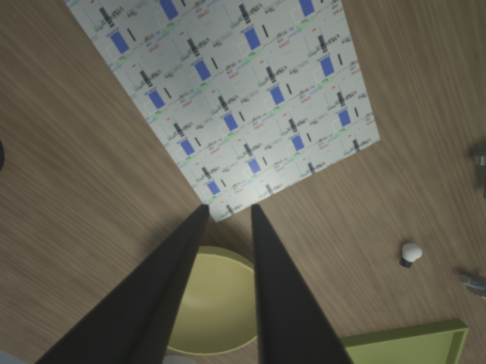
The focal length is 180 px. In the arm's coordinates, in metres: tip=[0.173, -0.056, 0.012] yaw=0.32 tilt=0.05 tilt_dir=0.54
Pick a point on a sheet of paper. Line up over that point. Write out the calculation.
Sheet of paper: pixel (238, 88)
Where the gripper would land: (233, 169)
Offset right in the image ≈ 0.007 m
Offset up in the image ≈ 0.083 m
Image right, in the arm's axes = (cos(yaw), sin(yaw)) = (cos(0.32), sin(0.32)) = (0.949, 0.315)
Image up, in the arm's axes = (-sin(yaw), cos(yaw)) = (-0.315, 0.949)
Move = offset right × image right + offset up × image up = 0.007 × (0.949, 0.315) + 0.083 × (-0.315, 0.949) = (-0.020, 0.081) m
New position = tip + move = (0.173, -0.056) + (-0.020, 0.081) = (0.153, 0.025) m
Distance to move = √((-0.020)² + 0.081²) = 0.083 m
Lined up before moving (within 0.02 m)? 0.083 ≥ 0.02, so no
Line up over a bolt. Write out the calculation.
Bolt: pixel (475, 284)
Where the gripper would land: (233, 169)
Offset right in the image ≈ 0.328 m
Offset up in the image ≈ -0.164 m
Image right, in the arm's axes = (cos(yaw), sin(yaw)) = (cos(0.32), sin(0.32)) = (0.949, 0.315)
Image up, in the arm's axes = (-sin(yaw), cos(yaw)) = (-0.315, 0.949)
Move = offset right × image right + offset up × image up = 0.328 × (0.949, 0.315) + (-0.164) × (-0.315, 0.949) = (0.363, -0.052) m
New position = tip + move = (0.173, -0.056) + (0.363, -0.052) = (0.536, -0.108) m
Distance to move = √(0.363² + (-0.052)²) = 0.367 m
Lined up before moving (within 0.02 m)? 0.367 ≥ 0.02, so no
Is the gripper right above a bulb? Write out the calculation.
Bulb: pixel (410, 255)
Where the gripper would land: (233, 169)
Offset right in the image ≈ 0.224 m
Offset up in the image ≈ -0.114 m
Image right, in the arm's axes = (cos(yaw), sin(yaw)) = (cos(0.32), sin(0.32)) = (0.949, 0.315)
Image up, in the arm's axes = (-sin(yaw), cos(yaw)) = (-0.315, 0.949)
Move = offset right × image right + offset up × image up = 0.224 × (0.949, 0.315) + (-0.114) × (-0.315, 0.949) = (0.248, -0.038) m
New position = tip + move = (0.173, -0.056) + (0.248, -0.038) = (0.421, -0.094) m
Distance to move = √(0.248² + (-0.038)²) = 0.251 m
Lined up (within 0.02 m)? 0.251 ≥ 0.02, so no
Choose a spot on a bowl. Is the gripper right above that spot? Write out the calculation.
Bowl: pixel (216, 305)
Where the gripper would land: (233, 169)
Offset right in the image ≈ -0.029 m
Offset up in the image ≈ -0.200 m
Image right, in the arm's axes = (cos(yaw), sin(yaw)) = (cos(0.32), sin(0.32)) = (0.949, 0.315)
Image up, in the arm's axes = (-sin(yaw), cos(yaw)) = (-0.315, 0.949)
Move = offset right × image right + offset up × image up = -0.029 × (0.949, 0.315) + (-0.200) × (-0.315, 0.949) = (0.035, -0.199) m
New position = tip + move = (0.173, -0.056) + (0.035, -0.199) = (0.208, -0.255) m
Distance to move = √(0.035² + (-0.199)²) = 0.202 m
Lined up (within 0.02 m)? 0.202 ≥ 0.02, so no
